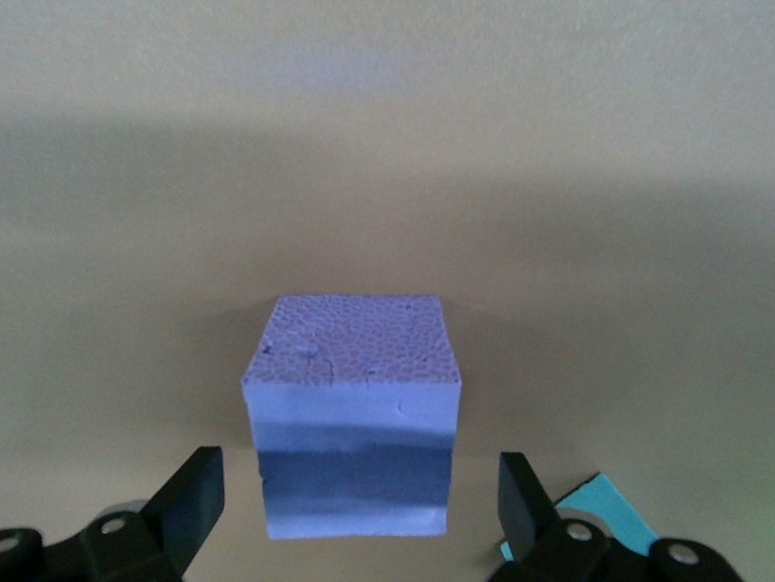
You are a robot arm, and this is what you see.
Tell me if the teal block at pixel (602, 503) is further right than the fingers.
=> yes
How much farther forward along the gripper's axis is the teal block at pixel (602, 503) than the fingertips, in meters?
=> Estimated 0.055 meters.
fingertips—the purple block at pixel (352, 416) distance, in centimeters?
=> Estimated at 4.4 centimeters.
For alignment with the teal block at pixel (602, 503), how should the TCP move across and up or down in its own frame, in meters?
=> It's 0.111 meters to the right and 0.042 meters down.
